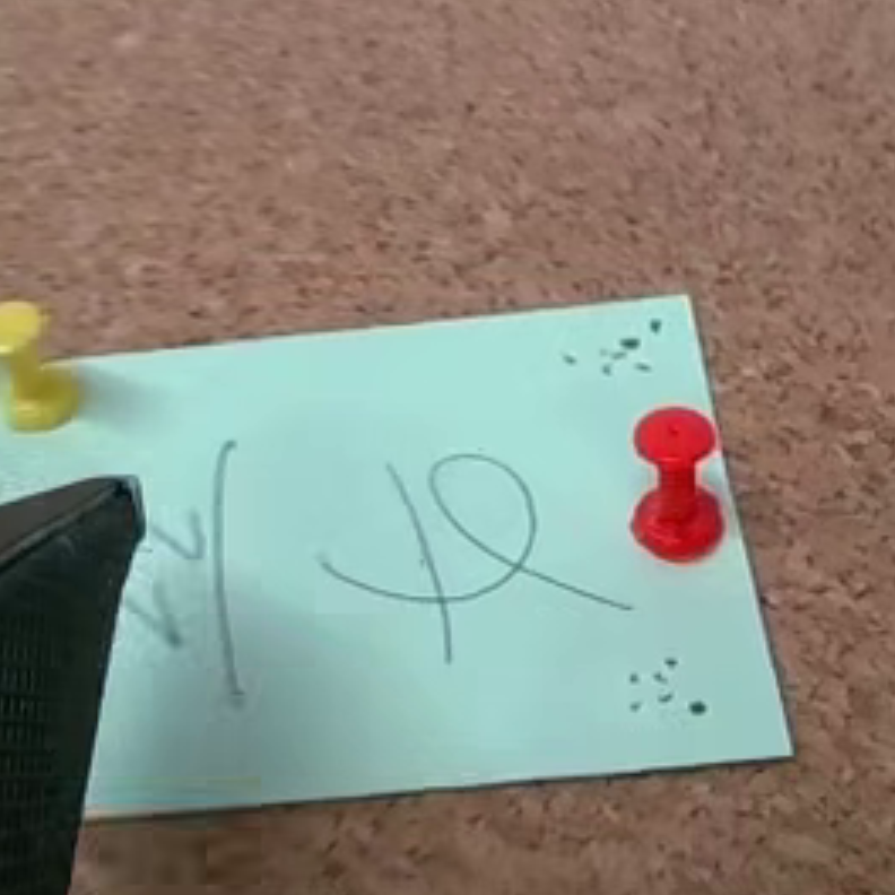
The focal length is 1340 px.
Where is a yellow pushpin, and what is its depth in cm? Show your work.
Pixel: (8, 330)
Edge pixels: (0, 303), (52, 424)
Span in pixels = sqrt((52 - 0)^2 + (424 - 303)^2) = 132 px
Actual span: about 1.3 cm
Distance from the camera = focal length * actual span / span in pixels = 1340 * 1.3 / 132 = 13.2 cm
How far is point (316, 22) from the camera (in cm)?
17.3
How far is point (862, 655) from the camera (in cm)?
10.9
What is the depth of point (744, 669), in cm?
10.8
